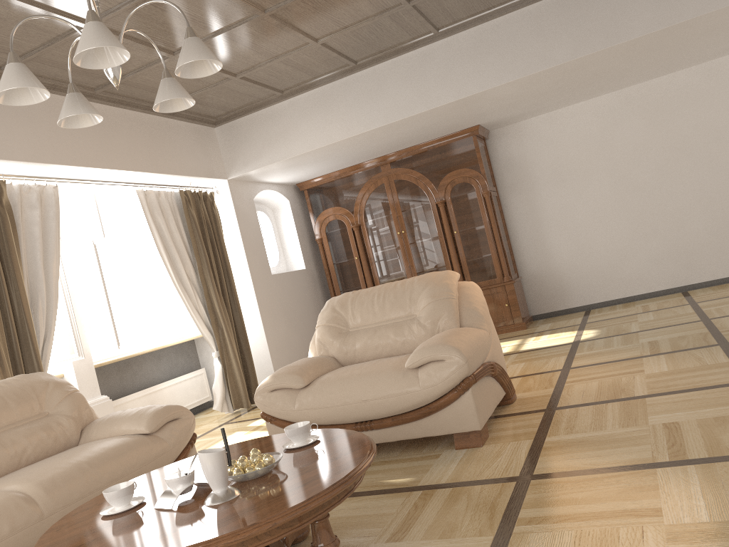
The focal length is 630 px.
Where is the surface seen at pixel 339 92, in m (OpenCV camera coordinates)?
(-0.23, -1.72, 6.01)

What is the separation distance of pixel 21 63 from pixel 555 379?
351cm

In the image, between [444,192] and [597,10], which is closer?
[597,10]

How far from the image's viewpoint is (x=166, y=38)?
4.36 metres

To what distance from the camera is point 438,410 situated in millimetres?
3243

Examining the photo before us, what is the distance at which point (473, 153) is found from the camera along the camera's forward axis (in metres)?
7.02

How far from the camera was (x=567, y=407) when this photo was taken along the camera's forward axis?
11.5 feet

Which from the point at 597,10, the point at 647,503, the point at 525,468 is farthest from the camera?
the point at 597,10

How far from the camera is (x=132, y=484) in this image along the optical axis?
217 cm

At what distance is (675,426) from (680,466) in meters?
0.48

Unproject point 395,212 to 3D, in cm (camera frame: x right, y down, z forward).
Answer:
(36, -71, 741)

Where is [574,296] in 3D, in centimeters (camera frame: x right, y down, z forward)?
(242, 27, 727)

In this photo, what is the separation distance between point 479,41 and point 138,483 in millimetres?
4529

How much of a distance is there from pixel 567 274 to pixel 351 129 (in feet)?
10.2

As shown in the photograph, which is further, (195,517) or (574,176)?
(574,176)

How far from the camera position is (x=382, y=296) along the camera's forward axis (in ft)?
13.2

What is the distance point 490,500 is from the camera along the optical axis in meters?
2.47

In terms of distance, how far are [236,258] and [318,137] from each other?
1542 mm

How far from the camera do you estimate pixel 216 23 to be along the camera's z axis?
4.32 m

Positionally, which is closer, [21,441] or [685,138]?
[21,441]

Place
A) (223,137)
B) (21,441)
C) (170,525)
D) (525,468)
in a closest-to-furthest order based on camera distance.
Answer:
1. (170,525)
2. (525,468)
3. (21,441)
4. (223,137)

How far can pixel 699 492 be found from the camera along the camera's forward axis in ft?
6.93

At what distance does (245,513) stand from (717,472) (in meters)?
1.64
